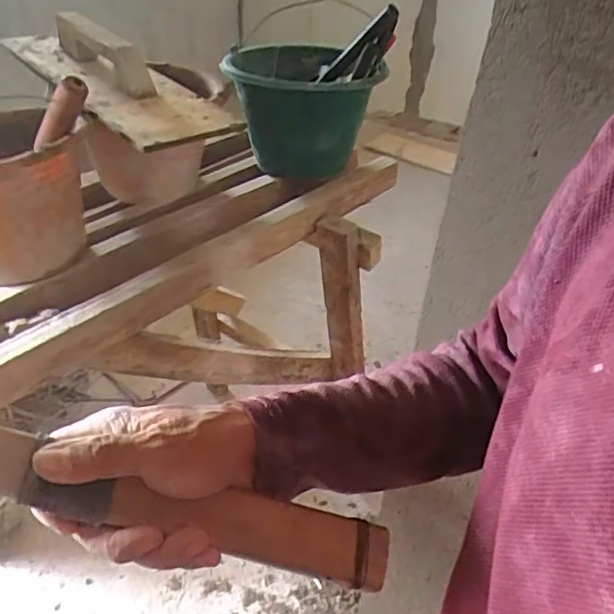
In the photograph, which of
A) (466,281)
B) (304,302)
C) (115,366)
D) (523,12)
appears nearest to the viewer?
(523,12)

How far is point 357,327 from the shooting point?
3.707ft

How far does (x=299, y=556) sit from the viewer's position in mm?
359

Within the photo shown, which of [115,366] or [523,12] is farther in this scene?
[115,366]

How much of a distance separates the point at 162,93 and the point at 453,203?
47.6 centimetres

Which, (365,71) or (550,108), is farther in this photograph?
(365,71)

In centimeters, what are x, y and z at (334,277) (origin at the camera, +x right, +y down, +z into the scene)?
(4.8, -5.1, 104.1)

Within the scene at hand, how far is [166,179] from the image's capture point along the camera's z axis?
2.966 ft

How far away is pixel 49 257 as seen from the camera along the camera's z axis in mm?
754

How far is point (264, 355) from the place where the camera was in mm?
1056

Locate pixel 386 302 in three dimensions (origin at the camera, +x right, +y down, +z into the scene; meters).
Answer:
(0.277, -0.015, 2.100)

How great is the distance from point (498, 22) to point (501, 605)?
0.430 m

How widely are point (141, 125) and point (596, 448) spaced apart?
0.656 meters

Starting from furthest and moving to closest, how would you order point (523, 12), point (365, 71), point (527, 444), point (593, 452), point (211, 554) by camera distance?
1. point (365, 71)
2. point (523, 12)
3. point (211, 554)
4. point (527, 444)
5. point (593, 452)

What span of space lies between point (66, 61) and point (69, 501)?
764mm

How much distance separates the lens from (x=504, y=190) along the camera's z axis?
0.560 metres

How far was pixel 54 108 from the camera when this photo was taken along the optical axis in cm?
63.3

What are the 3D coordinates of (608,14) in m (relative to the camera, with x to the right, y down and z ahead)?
(0.225, -0.218, 0.451)

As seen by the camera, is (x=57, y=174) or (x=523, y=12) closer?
(x=523, y=12)

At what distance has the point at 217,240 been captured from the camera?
34.01 inches

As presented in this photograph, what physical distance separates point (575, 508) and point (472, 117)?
397 millimetres

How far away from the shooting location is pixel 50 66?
0.855 metres

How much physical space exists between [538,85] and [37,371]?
0.598m
